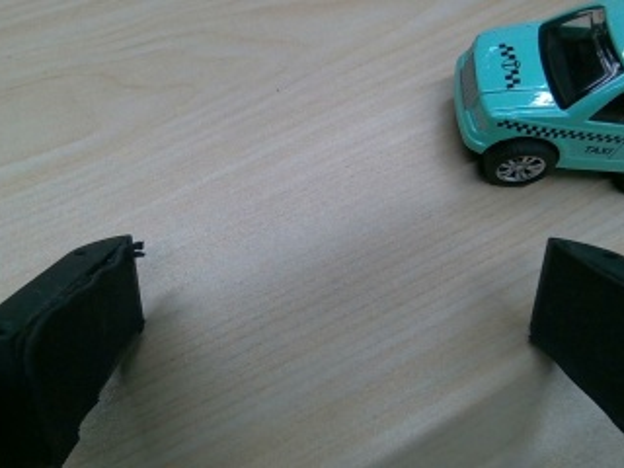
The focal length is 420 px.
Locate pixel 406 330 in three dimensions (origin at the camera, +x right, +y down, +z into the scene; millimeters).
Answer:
(22, 22, 99)

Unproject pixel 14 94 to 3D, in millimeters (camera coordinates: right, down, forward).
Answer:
(-93, -44, 128)

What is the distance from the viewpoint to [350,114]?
0.418 feet

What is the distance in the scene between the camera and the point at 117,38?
0.140 metres

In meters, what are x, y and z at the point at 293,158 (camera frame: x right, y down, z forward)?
(-0.005, -0.021, 0.119)

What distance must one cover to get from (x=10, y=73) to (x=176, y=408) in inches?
4.70

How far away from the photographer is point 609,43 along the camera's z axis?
0.315ft

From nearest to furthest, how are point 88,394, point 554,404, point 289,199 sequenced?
point 88,394 → point 554,404 → point 289,199

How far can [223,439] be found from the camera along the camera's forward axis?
8.8cm

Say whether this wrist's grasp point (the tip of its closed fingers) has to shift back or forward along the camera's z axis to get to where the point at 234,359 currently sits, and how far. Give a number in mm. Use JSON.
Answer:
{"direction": "back", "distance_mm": 19}

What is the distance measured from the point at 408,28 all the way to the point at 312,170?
0.067m

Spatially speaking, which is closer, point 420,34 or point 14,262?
point 14,262

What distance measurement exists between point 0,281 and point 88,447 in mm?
47

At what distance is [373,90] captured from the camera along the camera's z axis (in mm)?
132

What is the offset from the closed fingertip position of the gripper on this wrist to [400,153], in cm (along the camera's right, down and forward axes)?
(1.9, -3.1, 0.7)

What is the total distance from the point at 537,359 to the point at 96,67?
0.151m

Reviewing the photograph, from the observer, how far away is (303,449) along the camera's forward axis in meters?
0.088

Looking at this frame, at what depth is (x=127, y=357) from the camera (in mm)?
95

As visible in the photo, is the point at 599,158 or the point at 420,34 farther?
the point at 420,34

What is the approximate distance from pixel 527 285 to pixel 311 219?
56 mm

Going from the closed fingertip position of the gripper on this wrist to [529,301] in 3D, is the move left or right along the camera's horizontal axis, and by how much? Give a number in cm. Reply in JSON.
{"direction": "right", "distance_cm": 4.6}

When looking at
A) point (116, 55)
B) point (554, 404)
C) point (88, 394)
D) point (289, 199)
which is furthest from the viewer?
point (116, 55)

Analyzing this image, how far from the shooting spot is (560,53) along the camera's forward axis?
0.103m

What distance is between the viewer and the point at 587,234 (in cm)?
11.1

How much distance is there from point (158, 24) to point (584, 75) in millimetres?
128

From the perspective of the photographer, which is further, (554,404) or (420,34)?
(420,34)

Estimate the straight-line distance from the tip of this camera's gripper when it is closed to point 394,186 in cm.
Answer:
2.7
